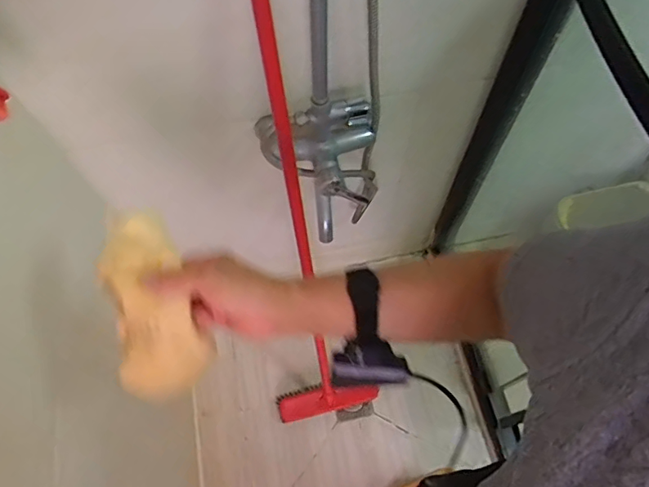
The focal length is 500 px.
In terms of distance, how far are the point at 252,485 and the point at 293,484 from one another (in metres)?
0.106

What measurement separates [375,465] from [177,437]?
50.9 centimetres

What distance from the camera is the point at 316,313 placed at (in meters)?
0.441

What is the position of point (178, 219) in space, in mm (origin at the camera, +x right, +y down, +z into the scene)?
(-293, -48, 1002)

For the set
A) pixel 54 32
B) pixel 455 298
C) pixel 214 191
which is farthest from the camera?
pixel 214 191

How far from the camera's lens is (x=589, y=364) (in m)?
0.249

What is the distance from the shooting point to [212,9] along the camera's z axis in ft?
2.208

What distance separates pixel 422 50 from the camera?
818 mm

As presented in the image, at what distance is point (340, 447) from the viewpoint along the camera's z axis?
1.298m

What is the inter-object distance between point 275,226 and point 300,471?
0.649 m

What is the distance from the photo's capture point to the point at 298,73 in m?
0.787

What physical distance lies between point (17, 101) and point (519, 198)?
1.126 metres

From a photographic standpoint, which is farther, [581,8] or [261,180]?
[261,180]

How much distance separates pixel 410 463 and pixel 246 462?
0.424 meters

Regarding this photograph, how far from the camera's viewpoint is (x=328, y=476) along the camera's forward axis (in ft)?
4.182

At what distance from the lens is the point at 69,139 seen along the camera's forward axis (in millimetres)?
783

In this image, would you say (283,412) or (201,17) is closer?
(201,17)

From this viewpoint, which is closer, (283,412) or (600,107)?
(600,107)

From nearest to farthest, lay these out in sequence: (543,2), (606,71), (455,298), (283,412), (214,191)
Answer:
(455,298) < (606,71) < (543,2) < (214,191) < (283,412)

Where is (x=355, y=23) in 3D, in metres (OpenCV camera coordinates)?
(0.044, -0.313, 0.710)

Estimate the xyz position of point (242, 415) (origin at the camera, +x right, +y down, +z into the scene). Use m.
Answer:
(-0.217, 0.454, 1.318)

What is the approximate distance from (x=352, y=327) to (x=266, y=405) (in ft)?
3.202

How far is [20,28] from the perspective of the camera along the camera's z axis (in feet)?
2.104
